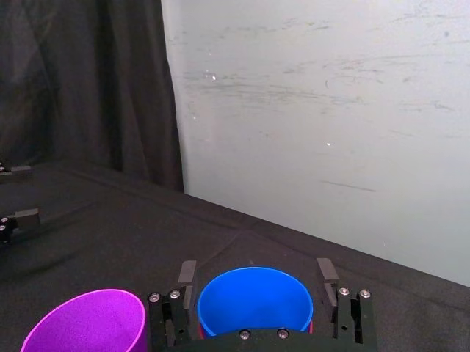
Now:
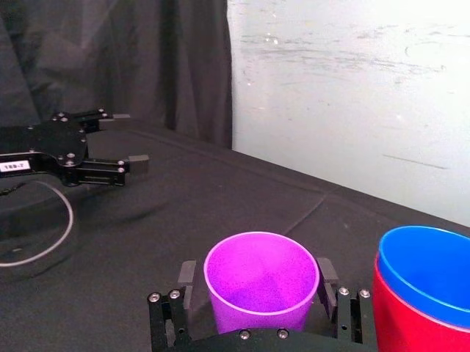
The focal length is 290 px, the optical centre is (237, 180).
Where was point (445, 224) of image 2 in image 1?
[348, 253]
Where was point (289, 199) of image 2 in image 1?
[205, 237]
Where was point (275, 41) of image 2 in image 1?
[214, 77]
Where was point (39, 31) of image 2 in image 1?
out of view
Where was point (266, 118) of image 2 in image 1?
[213, 149]
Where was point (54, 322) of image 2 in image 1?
out of view
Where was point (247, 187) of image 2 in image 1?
[168, 226]
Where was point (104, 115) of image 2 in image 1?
[1, 169]
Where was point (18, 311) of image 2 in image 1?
out of view
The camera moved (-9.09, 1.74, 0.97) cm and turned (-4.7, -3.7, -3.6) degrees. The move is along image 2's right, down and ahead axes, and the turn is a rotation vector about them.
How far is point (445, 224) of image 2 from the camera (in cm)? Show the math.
In image 1: (348, 253)
Lens distortion: small
With the camera's turn undone = (348, 253) rotated by (4.7, 3.7, 3.6) degrees = (364, 237)
Disparity in x = 364 - 445 = -81 px
Pixels from centre = 364 - 237 = 127 px
Depth = (focal length * move right - pixels from centre * move ahead) / disparity = (290 * (-9.09) - 127 * 0.97) / (-81) = (-2636.1 - 123.19) / (-81) = -2759.29 / (-81) = 34.1 cm
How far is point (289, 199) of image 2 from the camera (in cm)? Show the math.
In image 1: (205, 237)
Lens distortion: small
With the camera's turn undone = (205, 237) rotated by (4.7, 3.7, 3.6) degrees = (221, 211)
Disparity in x = 221 - 289 = -68 px
Pixels from centre = 221 - 237 = -16 px
Depth = (focal length * move right - pixels from centre * move ahead) / disparity = (290 * (-9.09) - (-16) * 0.97) / (-68) = (-2636.1 - (-15.52)) / (-68) = -2620.58 / (-68) = 38.5 cm
